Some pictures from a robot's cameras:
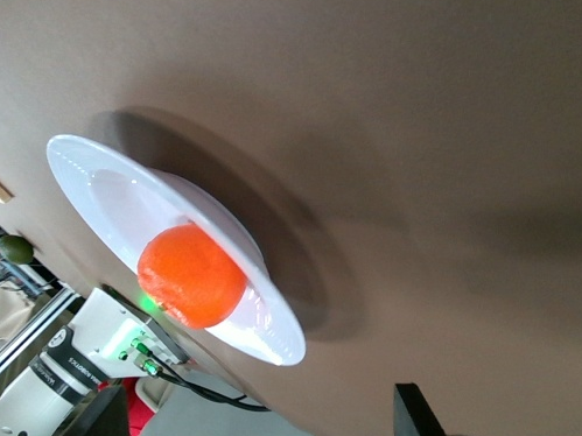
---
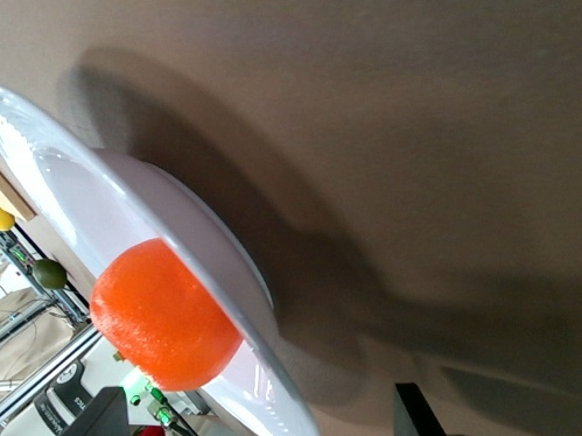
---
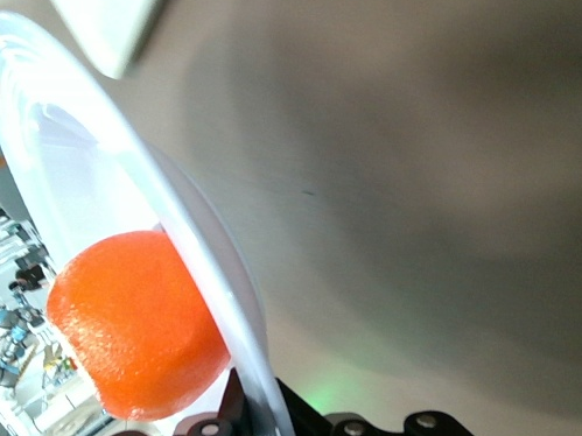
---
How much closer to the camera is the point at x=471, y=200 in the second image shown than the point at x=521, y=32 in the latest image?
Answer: 3.3 cm
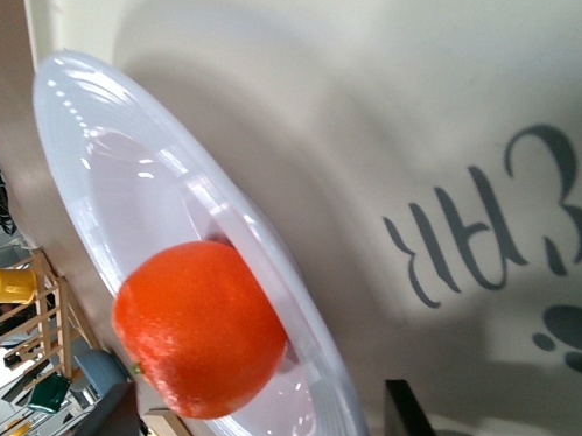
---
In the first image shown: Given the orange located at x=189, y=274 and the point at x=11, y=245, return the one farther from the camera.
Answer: The point at x=11, y=245
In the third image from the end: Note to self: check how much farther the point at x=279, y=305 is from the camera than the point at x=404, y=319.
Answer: 6.6 cm
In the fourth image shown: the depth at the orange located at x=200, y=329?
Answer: 15.9 cm
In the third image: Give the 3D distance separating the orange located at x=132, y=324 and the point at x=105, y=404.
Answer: 2.8 cm
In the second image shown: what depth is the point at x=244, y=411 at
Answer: 25.1 cm
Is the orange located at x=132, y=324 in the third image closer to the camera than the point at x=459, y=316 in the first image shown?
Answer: Yes
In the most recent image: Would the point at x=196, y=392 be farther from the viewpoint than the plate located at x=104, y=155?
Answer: No
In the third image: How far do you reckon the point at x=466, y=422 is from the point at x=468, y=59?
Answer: 19.8 cm
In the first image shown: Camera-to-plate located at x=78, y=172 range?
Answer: 30.0 cm
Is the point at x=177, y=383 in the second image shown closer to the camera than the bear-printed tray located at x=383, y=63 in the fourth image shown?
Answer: No
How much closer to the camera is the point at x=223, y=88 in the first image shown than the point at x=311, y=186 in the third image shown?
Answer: 4.4 cm
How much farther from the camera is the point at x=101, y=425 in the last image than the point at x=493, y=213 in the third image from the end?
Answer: 3.0 cm
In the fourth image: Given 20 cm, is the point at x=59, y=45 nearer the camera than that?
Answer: No
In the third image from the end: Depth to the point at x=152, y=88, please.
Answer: 15.7 cm
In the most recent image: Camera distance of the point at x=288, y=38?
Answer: 12.3 cm
